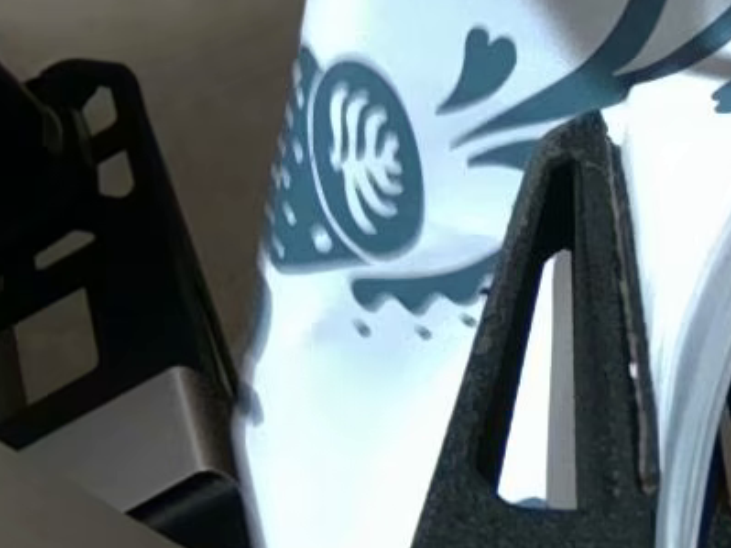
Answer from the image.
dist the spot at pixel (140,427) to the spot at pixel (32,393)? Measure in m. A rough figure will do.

0.08 metres

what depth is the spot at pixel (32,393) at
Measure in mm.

528 millimetres

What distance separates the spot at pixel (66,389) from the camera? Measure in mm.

510 millimetres

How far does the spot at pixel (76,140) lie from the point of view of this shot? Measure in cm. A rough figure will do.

58 centimetres

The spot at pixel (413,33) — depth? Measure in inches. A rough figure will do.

6 inches

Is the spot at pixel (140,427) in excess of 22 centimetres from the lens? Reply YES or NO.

YES

